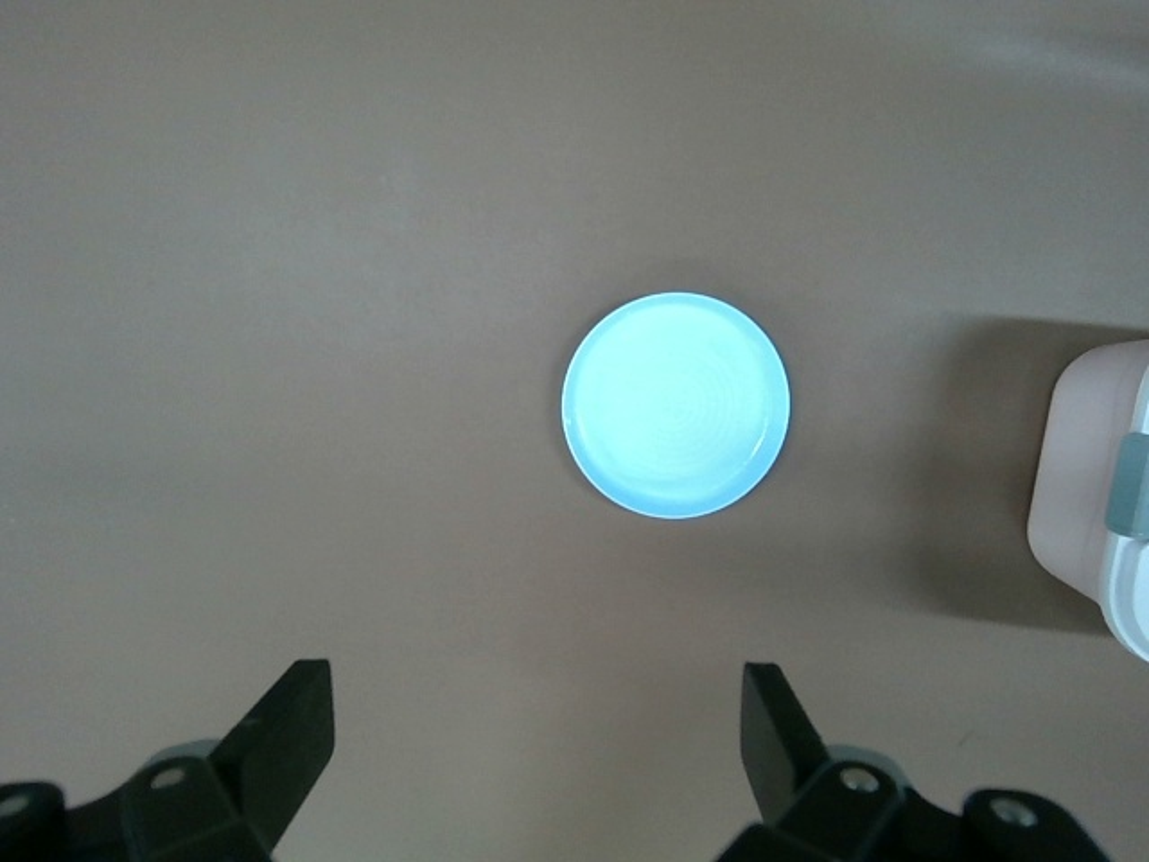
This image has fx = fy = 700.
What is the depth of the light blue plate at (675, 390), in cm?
57.0
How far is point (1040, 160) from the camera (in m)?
0.551
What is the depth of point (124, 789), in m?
0.103
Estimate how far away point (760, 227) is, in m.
0.569
